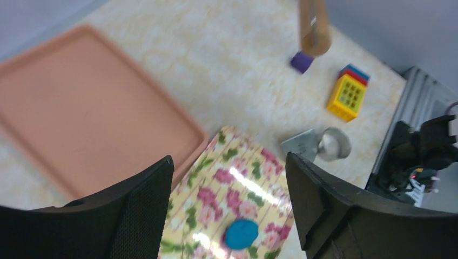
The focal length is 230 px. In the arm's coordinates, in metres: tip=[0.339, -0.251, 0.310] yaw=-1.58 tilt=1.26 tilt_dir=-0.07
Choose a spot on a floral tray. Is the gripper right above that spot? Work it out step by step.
Floral tray: pixel (231, 188)
Spot straight below the gripper: (199, 200)
Gap right in the image ≈ 0.058 m
Gap up in the image ≈ 0.024 m
Image right, in the arm's axes = (cos(yaw), sin(yaw)) = (cos(-1.58), sin(-1.58)) = (-0.009, -1.000)
Image up, in the arm's axes = (-sin(yaw), cos(yaw)) = (1.000, -0.009)
Move = gap right × image right + gap up × image up = 0.058 × (-0.009, -1.000) + 0.024 × (1.000, -0.009) = (0.023, -0.058) m
New position = tip + move = (0.339, -0.251) + (0.023, -0.058) = (0.362, -0.309) m
Length of the move = √(0.023² + (-0.058)²) = 0.062 m
Lined up (within 0.02 m)? 0.062 ≥ 0.02, so no
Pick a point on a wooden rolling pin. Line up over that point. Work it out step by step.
Wooden rolling pin: pixel (314, 19)
Spot straight below the gripper: (199, 200)
Gap right in the image ≈ 0.082 m
Gap up in the image ≈ 0.148 m
Image right, in the arm's axes = (cos(yaw), sin(yaw)) = (cos(-1.58), sin(-1.58)) = (-0.009, -1.000)
Image up, in the arm's axes = (-sin(yaw), cos(yaw)) = (1.000, -0.009)
Move = gap right × image right + gap up × image up = 0.082 × (-0.009, -1.000) + 0.148 × (1.000, -0.009) = (0.147, -0.083) m
New position = tip + move = (0.339, -0.251) + (0.147, -0.083) = (0.486, -0.334) m
Length of the move = √(0.147² + (-0.083)²) = 0.169 m
Lined up before the move (within 0.02 m)? 0.169 ≥ 0.02, so no
